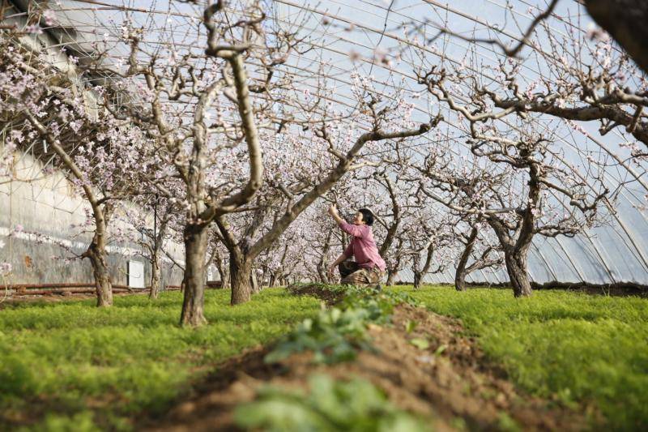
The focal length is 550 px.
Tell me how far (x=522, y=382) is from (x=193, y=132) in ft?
19.7

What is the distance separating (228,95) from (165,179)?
4.71 metres

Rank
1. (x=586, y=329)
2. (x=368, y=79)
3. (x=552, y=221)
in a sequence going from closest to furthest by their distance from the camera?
1. (x=586, y=329)
2. (x=368, y=79)
3. (x=552, y=221)

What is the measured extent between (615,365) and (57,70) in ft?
37.8

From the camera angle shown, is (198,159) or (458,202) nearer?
(198,159)

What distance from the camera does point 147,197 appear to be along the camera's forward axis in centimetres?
1645

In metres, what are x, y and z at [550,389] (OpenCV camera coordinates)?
(1.96, 1.50, 4.75)

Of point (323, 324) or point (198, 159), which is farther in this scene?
point (198, 159)

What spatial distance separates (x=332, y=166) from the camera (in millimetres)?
15477

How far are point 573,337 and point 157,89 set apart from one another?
7007mm

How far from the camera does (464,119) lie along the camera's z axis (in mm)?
15562

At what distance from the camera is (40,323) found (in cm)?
843

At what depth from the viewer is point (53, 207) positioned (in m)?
16.5

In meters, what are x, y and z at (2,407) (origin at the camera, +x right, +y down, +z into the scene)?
(-2.41, 1.44, 4.13)

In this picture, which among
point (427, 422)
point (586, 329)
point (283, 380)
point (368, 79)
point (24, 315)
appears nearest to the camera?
point (427, 422)

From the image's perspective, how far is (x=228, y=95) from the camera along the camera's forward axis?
739 cm

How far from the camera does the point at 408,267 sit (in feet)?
97.3

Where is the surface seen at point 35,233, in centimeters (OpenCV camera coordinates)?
(-747, 44, 1420)

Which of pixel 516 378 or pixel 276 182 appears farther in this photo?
pixel 276 182

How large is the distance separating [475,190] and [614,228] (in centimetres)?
406

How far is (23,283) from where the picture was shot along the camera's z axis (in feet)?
48.1

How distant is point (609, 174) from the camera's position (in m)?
15.0

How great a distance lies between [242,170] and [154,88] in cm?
557
